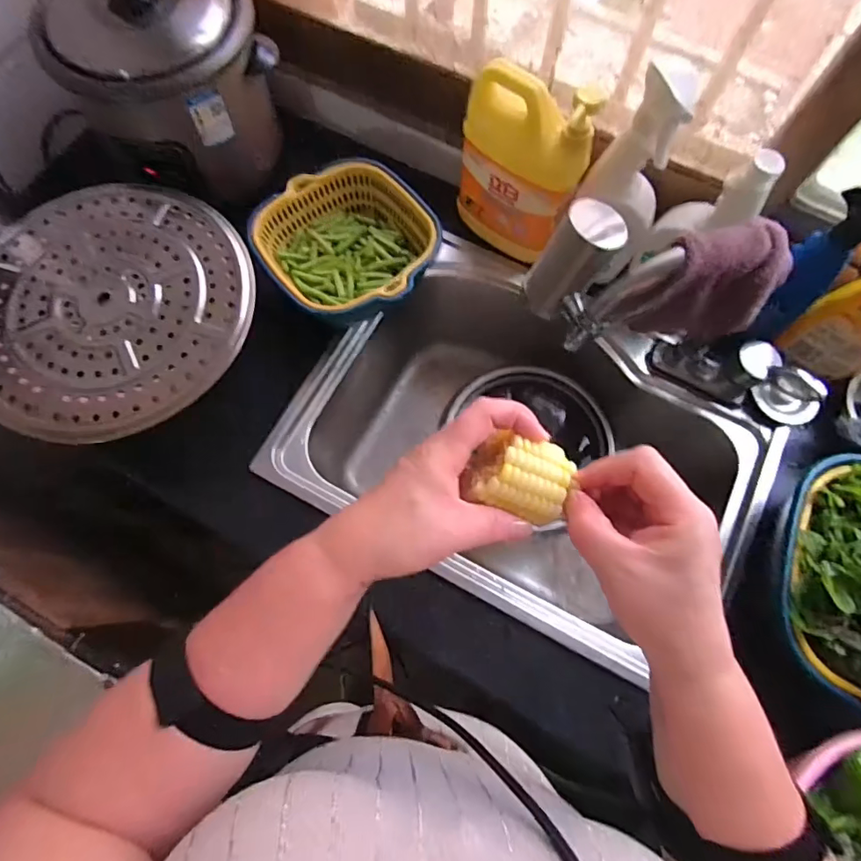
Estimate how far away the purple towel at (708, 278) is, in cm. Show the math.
Edges: (626, 324), (786, 233)
True span ≈ 16.4 cm
Span in pixels = √((786 − 626)² + (324 − 233)²) = 184 px
Focal length ≈ 500 px
Distance from the camera = focal length × true span ÷ span in pixels = 500 × 16.4 ÷ 184 = 44.6 cm
